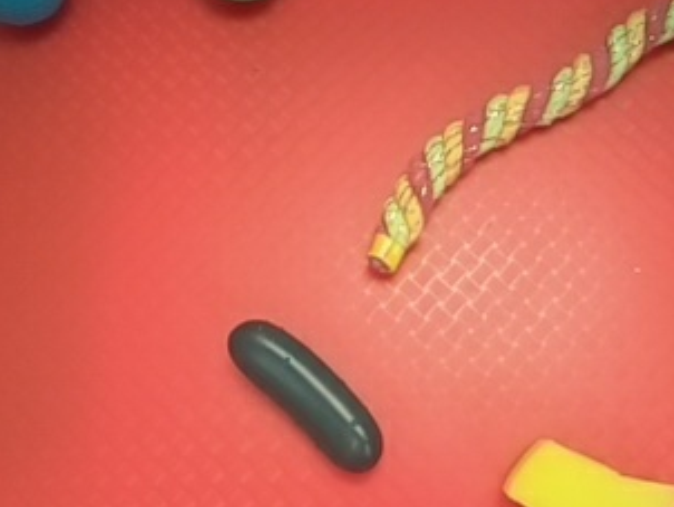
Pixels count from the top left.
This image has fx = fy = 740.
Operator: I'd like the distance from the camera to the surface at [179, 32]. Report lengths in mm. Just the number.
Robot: 348
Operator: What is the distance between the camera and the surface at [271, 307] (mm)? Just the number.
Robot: 312
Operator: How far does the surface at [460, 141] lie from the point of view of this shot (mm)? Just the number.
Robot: 310
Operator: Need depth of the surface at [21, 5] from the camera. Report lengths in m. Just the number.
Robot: 0.341
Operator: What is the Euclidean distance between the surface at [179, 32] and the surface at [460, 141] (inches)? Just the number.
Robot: 5.3
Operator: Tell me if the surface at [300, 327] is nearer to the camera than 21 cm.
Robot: No
